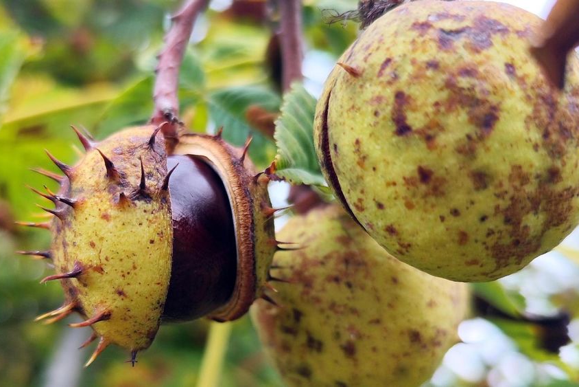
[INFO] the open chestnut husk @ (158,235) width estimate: 5.3 cm
